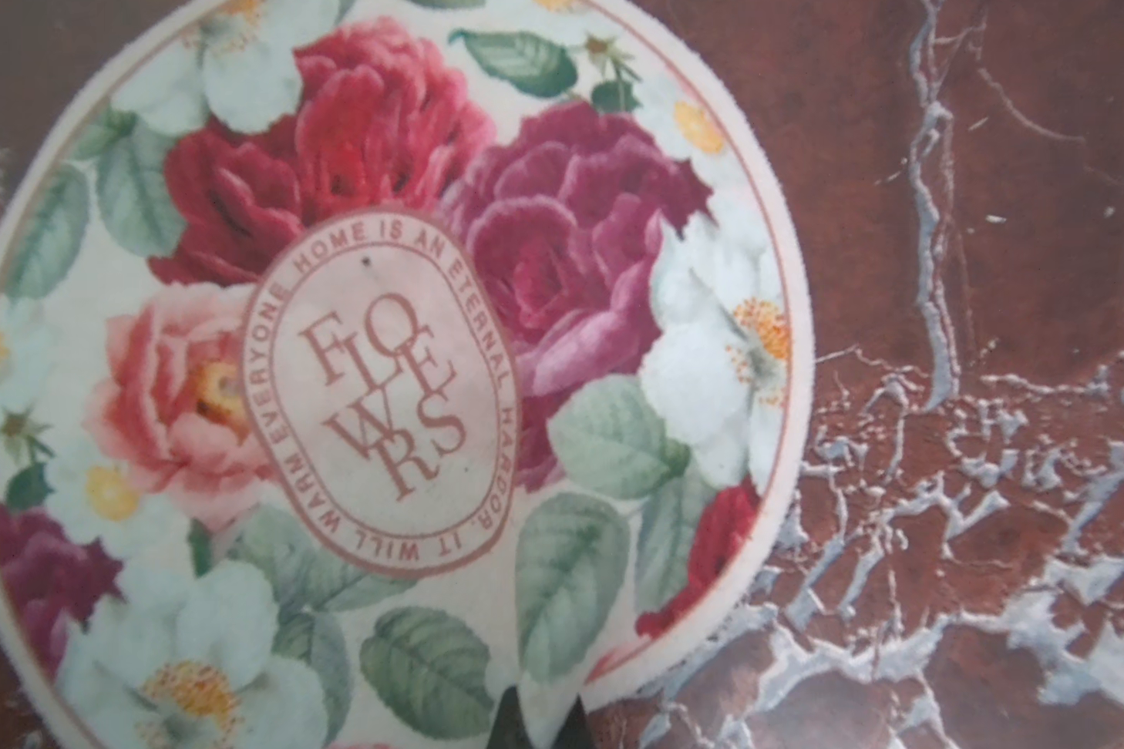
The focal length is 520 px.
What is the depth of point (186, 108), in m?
0.107
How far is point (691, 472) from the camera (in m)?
0.099
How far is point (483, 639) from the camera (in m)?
0.098
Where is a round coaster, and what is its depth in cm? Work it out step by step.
Location: (378, 399)
Endpoints: (23, 682), (719, 82)
Apparent size = sqrt((719 - 23)^2 + (682 - 82)^2) = 919 px
Physical size ≈ 17.6 cm
Depth = focal length * physical size / apparent size = 520 * 17.6 / 919 = 10.0 cm
